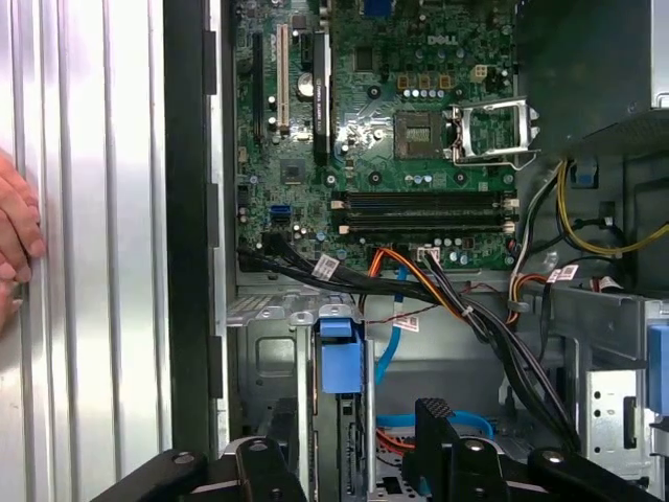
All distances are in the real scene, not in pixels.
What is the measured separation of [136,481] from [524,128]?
1.190ft

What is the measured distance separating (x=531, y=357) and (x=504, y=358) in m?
0.02

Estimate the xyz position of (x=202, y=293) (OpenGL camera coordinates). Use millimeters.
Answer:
(-64, -19, -204)

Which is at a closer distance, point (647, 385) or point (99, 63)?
point (647, 385)

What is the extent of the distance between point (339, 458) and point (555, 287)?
19.7 centimetres

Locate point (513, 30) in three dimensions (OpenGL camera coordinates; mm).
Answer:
(163, 201, -367)

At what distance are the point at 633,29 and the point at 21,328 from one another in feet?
1.70

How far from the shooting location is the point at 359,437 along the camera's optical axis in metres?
0.23

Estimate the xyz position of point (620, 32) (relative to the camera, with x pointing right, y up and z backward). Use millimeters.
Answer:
(176, 136, -251)

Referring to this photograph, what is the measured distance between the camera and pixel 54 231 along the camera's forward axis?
0.37 metres

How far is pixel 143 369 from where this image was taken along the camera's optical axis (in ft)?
1.24

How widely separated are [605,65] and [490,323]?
0.616 feet

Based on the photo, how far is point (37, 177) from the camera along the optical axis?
0.37 meters

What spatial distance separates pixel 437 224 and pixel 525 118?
4.50 inches

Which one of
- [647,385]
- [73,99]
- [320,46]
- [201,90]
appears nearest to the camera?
[201,90]

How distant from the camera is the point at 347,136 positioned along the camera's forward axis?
14.30 inches

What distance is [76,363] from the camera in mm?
375

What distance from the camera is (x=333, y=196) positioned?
1.133 feet

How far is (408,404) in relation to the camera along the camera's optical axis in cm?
38.8

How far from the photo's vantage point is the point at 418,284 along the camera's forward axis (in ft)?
1.05

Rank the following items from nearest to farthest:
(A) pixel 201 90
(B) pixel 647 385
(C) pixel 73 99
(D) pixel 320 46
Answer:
(A) pixel 201 90
(B) pixel 647 385
(D) pixel 320 46
(C) pixel 73 99

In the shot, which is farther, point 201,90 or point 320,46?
point 320,46
